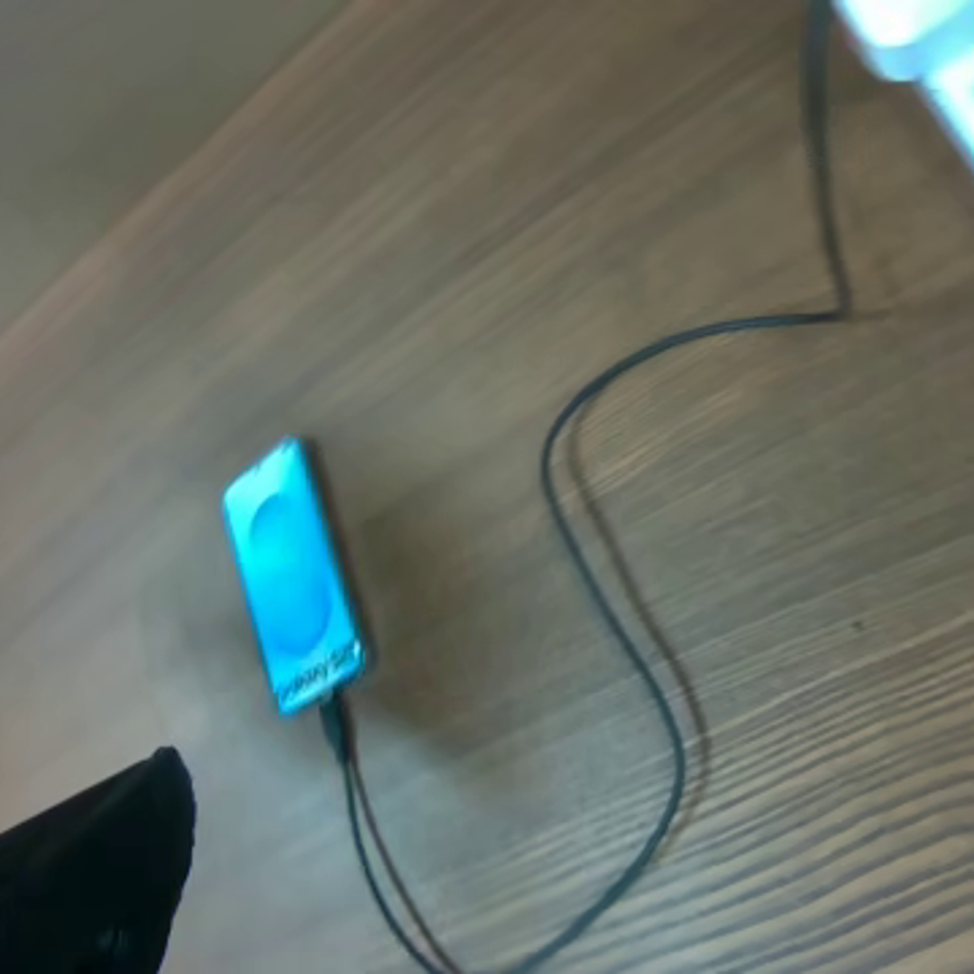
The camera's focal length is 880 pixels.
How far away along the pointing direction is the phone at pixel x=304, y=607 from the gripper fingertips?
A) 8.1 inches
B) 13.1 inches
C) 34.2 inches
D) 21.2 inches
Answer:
B
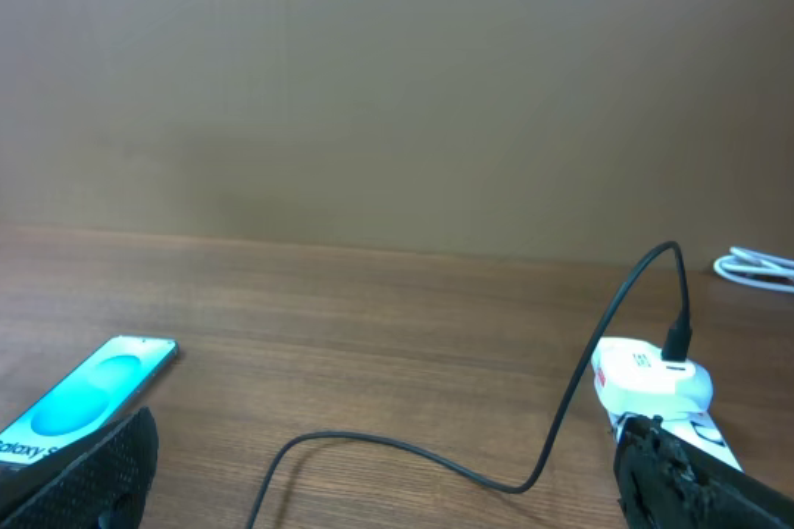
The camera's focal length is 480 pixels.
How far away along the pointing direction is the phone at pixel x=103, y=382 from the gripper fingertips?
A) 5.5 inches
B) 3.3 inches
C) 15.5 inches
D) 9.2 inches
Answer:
D
